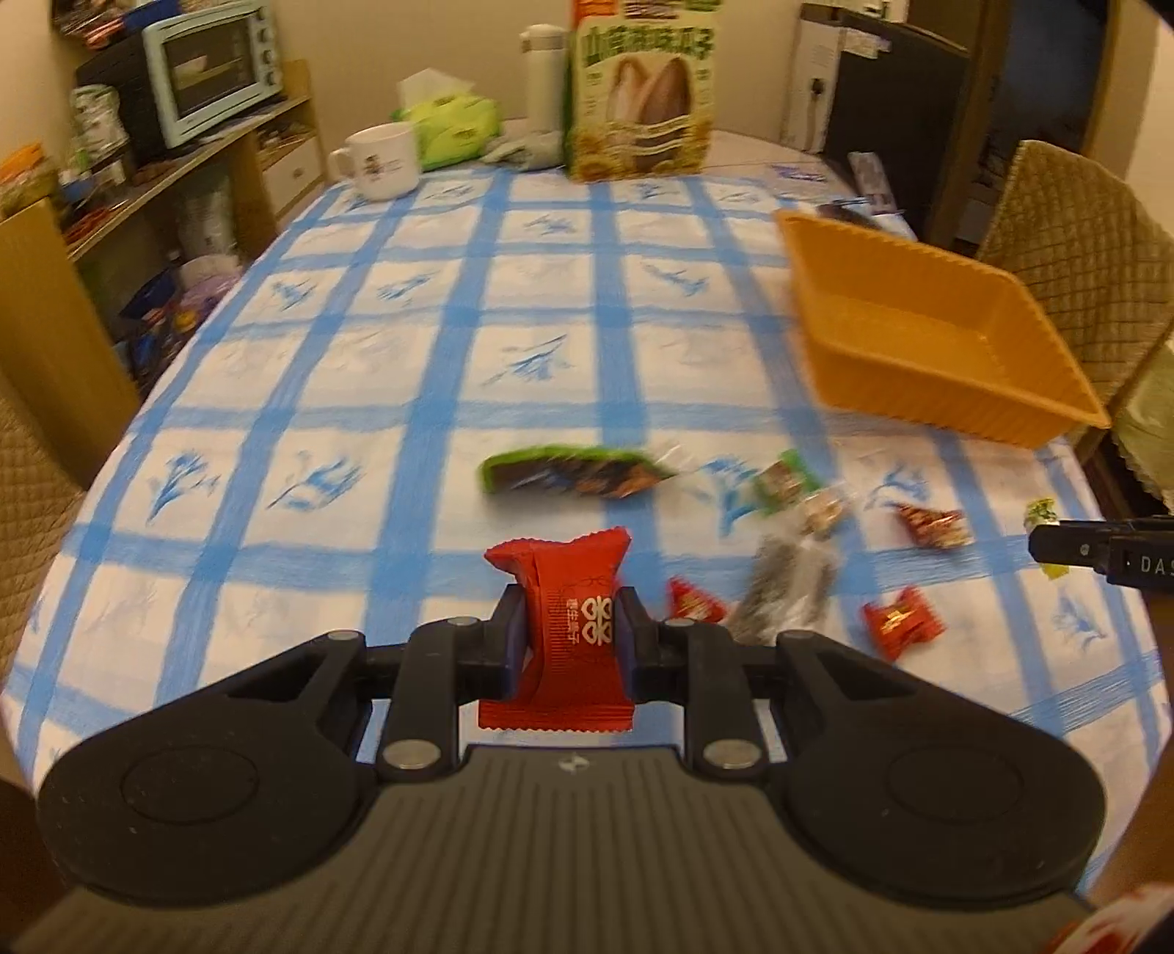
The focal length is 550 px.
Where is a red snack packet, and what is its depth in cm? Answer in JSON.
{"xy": [565, 624], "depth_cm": 13.9}
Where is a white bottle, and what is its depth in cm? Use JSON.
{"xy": [541, 76], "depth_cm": 66.4}
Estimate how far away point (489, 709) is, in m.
0.14
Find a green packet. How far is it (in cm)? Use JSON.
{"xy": [573, 473], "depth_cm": 28.1}
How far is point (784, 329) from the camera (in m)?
0.41
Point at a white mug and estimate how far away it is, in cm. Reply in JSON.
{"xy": [378, 161], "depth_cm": 54.1}
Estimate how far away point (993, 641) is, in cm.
23.2
